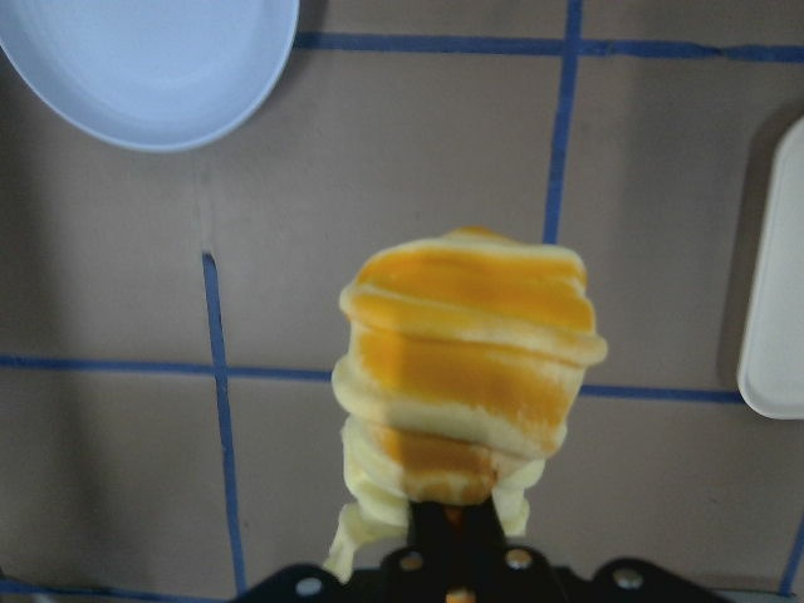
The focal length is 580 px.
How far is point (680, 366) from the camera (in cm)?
43.7
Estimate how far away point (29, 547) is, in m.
0.539
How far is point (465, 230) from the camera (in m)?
0.163
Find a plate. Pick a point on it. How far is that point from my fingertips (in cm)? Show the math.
Where the fingertips would meet: at (448, 515), depth ≈ 16.0 cm
Plate: at (148, 74), depth ≈ 38.5 cm
Ahead = object depth − fingertip depth = 38.5 − 16.0 = 22.5 cm
Right of the fingertips ≈ -18.4 cm
Down from the fingertips ≈ -20.8 cm
Straight-line distance = √(ahead² + right² + down²) = √(22.5² + (-18.4)² + (-20.8)²) = 35.7 cm
